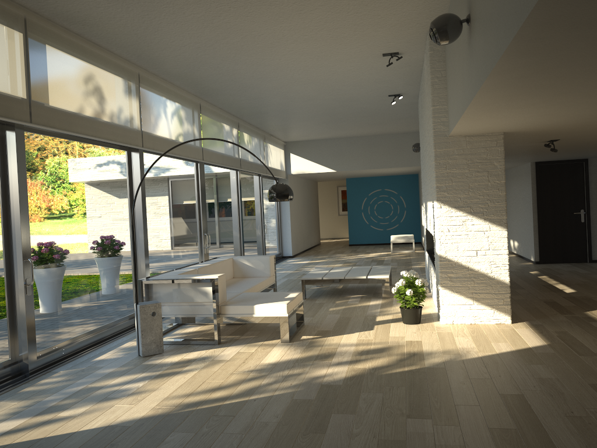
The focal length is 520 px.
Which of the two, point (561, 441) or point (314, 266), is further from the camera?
point (314, 266)

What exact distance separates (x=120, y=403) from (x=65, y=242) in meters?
1.96

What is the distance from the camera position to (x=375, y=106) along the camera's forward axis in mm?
9284

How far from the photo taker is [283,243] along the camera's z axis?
1366 cm

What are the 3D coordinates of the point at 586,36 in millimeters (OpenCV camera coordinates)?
(1233, -775, 2216)

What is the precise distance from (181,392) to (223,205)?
5457mm

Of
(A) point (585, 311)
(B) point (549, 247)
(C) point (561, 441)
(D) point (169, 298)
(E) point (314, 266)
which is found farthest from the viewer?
(E) point (314, 266)

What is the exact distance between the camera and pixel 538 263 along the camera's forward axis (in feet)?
32.4

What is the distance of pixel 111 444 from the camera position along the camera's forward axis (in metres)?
2.92

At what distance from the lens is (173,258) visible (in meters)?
6.96

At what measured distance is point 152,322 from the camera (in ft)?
15.6

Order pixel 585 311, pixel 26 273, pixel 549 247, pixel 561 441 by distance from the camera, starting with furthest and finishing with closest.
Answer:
pixel 549 247
pixel 585 311
pixel 26 273
pixel 561 441

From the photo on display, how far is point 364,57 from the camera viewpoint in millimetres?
6191

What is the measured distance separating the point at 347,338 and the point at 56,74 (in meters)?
3.62

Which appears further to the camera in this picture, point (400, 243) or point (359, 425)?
point (400, 243)

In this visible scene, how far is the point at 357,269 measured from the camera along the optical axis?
25.9 feet

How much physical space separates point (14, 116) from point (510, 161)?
26.8ft

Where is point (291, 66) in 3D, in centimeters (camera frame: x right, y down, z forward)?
(-9, -187, 644)

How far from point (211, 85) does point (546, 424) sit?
5.84m

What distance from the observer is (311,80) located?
7193mm

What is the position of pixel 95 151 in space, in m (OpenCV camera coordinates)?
(-2.14, -0.70, 5.46)

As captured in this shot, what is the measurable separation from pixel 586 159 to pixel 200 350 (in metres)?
8.26
